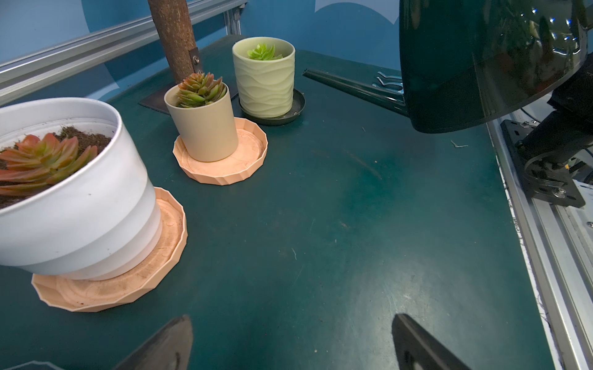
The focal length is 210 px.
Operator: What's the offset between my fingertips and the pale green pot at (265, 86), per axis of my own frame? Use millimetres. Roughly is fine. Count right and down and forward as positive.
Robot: [-46, -86, 321]
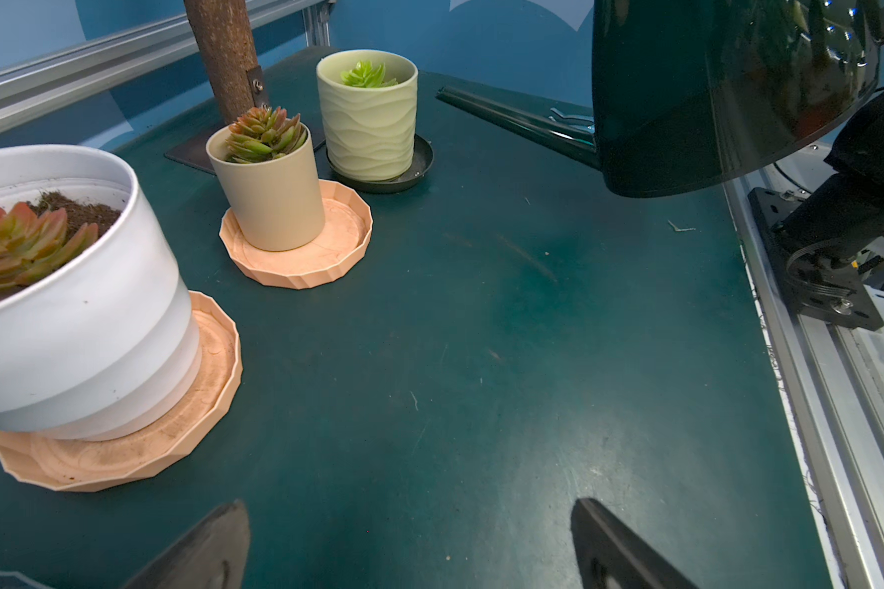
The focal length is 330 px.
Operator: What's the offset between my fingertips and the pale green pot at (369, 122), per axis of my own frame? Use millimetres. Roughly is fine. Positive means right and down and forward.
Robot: [-43, -94, 318]
